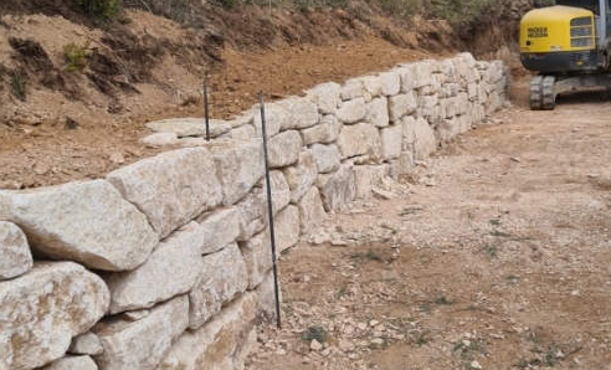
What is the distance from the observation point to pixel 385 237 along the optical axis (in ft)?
20.7

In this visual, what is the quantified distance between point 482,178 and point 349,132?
2.24m

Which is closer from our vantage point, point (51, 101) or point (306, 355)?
point (306, 355)

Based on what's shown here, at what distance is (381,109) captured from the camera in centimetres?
816

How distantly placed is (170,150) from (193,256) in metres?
0.61

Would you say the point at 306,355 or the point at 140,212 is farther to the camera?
the point at 306,355

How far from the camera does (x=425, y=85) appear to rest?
31.7 ft

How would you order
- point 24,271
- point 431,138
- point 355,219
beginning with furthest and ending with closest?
1. point 431,138
2. point 355,219
3. point 24,271

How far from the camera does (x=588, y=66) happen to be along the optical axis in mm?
13241

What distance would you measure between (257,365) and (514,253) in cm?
261

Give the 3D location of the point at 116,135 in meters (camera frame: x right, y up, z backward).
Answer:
(-1.15, 0.30, -4.54)

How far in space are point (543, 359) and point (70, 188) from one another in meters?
3.06

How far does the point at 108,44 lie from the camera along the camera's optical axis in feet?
21.6

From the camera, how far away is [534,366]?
14.6 feet

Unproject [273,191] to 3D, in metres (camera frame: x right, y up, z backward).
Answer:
(-0.23, -0.05, -5.43)

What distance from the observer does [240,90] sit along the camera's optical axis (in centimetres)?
661

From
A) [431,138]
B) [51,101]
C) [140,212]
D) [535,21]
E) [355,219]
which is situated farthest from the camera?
[535,21]

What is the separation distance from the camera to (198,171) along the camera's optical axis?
13.1 feet

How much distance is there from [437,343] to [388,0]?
34.9 ft

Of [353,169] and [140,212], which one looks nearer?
[140,212]

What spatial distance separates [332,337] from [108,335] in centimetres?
191

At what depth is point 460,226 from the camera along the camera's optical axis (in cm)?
667

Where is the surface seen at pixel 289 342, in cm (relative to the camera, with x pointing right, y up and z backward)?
(-10, -100, -470)
